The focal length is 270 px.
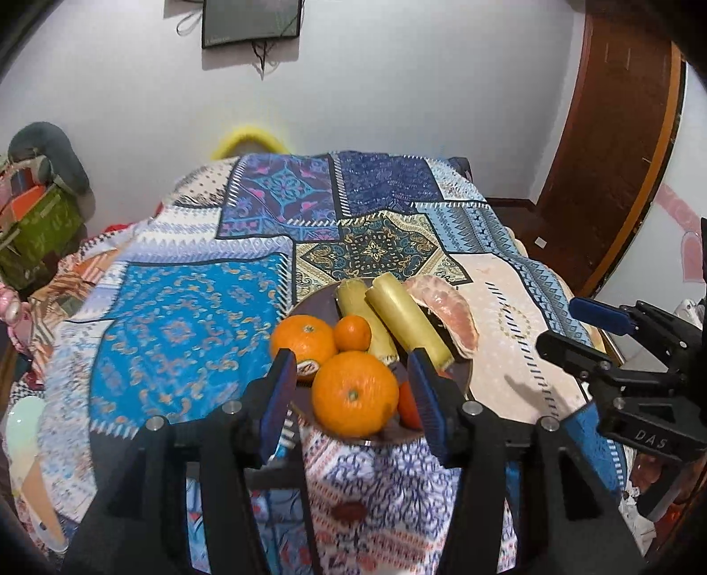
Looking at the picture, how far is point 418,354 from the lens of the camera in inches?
4.31

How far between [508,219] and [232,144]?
1.828 m

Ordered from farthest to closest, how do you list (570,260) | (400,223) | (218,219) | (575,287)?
(570,260), (575,287), (400,223), (218,219)

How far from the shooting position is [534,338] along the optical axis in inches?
11.42

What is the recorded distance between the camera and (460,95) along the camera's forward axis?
1.130 m

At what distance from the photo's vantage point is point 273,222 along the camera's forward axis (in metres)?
0.399

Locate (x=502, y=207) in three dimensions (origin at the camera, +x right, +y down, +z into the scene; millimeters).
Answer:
(1159, -616, 1842)

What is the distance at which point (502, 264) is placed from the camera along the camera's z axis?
38.7cm

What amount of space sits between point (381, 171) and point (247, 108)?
84.7cm

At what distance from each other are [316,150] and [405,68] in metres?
0.606

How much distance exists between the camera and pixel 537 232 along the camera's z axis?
5.506ft

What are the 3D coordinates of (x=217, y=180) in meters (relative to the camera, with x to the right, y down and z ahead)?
(-0.242, -0.190, 0.418)

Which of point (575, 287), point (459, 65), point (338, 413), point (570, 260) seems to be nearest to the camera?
point (338, 413)

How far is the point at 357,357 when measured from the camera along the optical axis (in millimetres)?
196

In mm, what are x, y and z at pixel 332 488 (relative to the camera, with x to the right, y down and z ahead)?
(-17, 163, 178)

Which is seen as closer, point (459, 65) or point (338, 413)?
point (338, 413)

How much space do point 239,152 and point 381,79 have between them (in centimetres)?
73.3

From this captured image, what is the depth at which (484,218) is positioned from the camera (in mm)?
484

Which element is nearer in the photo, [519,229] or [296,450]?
[296,450]

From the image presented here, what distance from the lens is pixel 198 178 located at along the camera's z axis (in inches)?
16.27

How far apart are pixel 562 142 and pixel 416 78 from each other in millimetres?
1286

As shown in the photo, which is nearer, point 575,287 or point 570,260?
point 575,287

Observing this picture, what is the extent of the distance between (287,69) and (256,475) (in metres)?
1.290
